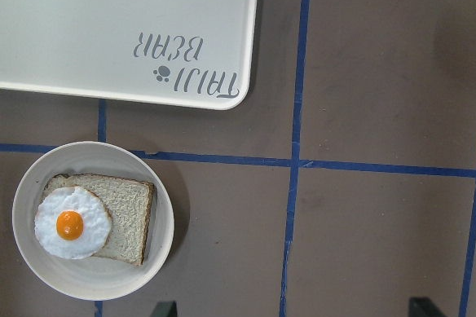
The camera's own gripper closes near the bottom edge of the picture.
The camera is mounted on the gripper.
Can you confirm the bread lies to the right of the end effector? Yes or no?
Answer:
No.
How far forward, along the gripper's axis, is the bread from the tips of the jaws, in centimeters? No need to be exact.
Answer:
31 cm.
